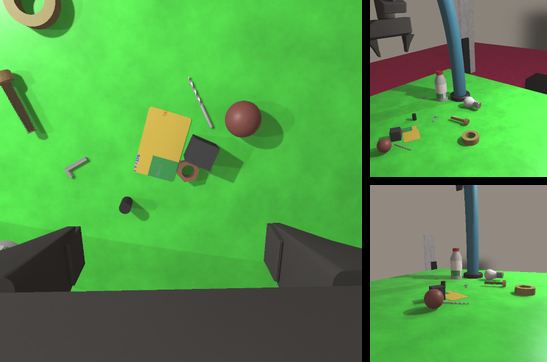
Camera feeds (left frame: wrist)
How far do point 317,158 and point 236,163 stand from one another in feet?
0.351

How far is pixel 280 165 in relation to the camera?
410 mm

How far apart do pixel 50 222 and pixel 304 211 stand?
0.350m

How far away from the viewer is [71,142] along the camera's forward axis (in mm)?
390

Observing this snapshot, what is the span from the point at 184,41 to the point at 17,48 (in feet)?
0.624

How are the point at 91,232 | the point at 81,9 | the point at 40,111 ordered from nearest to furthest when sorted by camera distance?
the point at 81,9 → the point at 40,111 → the point at 91,232

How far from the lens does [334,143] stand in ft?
1.327

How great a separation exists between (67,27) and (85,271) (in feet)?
1.046

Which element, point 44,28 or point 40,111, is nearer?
point 44,28

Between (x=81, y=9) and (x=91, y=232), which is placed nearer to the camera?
(x=81, y=9)

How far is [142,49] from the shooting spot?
362 mm

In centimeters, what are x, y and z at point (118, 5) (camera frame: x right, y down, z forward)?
(-7.0, -19.5, 34.8)

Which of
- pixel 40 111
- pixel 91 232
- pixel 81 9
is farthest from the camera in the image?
pixel 91 232

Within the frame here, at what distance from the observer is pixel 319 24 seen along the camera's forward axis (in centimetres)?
36.2

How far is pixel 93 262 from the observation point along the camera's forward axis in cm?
44.2

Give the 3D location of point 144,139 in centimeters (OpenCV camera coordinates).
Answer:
(-4.6, -5.2, 39.2)

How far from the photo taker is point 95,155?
0.396m

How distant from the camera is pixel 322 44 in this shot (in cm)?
36.9

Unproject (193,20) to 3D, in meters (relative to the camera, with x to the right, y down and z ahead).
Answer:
(0.014, -0.182, 0.356)

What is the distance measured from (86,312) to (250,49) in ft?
1.215

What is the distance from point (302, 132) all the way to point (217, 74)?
0.132 meters

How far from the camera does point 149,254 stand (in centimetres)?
44.2

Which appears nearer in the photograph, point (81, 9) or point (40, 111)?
point (81, 9)
